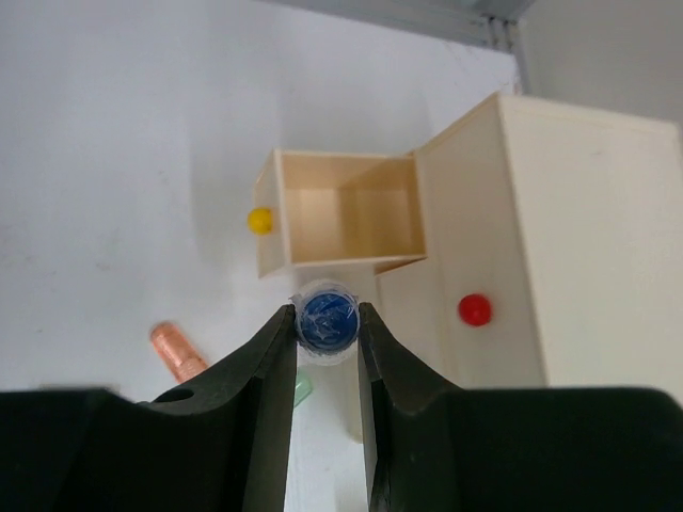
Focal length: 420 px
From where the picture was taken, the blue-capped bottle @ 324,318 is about 13.0 centimetres away.
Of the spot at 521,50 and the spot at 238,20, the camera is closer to the spot at 238,20.
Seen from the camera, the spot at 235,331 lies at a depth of 37.8 centimetres.
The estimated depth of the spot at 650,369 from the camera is 23.5 centimetres.
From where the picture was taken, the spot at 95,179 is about 35.3 centimetres away.
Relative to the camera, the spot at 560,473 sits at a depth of 3.0 centimetres.
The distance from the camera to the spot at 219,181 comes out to 39.6 centimetres.
